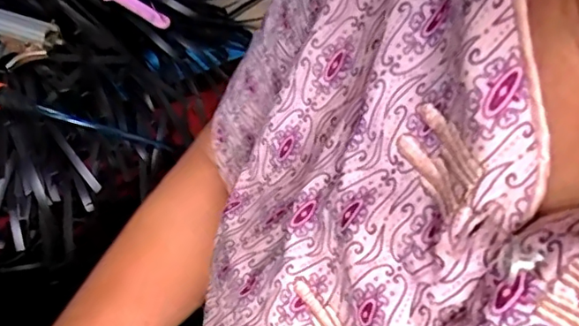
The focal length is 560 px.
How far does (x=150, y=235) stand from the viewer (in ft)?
1.14

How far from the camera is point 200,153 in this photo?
0.39 metres

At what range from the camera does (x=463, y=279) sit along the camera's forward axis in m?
0.16

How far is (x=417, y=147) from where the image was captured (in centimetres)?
18.6

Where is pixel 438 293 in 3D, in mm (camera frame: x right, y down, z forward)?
(43, 38, 169)

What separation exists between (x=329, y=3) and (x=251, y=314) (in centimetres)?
13.1

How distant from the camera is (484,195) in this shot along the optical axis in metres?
0.16

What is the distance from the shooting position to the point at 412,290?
182mm

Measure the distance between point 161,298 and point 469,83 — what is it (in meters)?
0.24

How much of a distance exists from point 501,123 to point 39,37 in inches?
21.84

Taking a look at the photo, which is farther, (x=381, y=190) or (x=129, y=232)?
(x=129, y=232)

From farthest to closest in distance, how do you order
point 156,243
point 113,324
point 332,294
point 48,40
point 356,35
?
point 48,40 > point 156,243 > point 113,324 > point 356,35 > point 332,294

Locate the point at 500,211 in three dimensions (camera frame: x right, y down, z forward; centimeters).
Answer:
(5.5, 1.3, 15.7)

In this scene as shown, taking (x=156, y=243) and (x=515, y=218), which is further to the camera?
(x=156, y=243)

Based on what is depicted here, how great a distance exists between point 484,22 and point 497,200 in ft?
0.16

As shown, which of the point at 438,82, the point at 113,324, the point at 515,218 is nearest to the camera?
the point at 515,218

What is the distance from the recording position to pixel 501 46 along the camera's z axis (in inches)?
6.26

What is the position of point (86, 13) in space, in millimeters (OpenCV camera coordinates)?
(-238, -176, 642)

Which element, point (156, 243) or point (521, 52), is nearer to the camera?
point (521, 52)

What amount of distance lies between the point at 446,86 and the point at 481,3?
2.8cm

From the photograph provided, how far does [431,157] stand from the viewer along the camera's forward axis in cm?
18.2

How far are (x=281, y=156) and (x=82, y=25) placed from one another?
18.24 inches

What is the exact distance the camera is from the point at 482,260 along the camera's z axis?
0.522 ft
